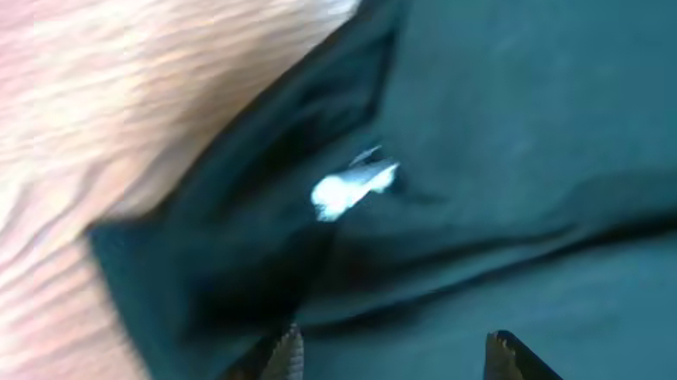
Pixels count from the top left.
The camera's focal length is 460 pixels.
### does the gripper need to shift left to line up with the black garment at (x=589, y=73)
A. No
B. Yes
A.

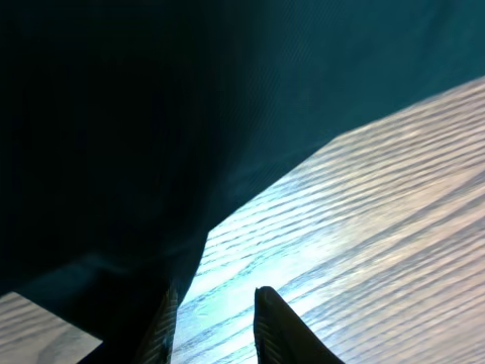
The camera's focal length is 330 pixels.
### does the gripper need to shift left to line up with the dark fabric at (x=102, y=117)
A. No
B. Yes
B.

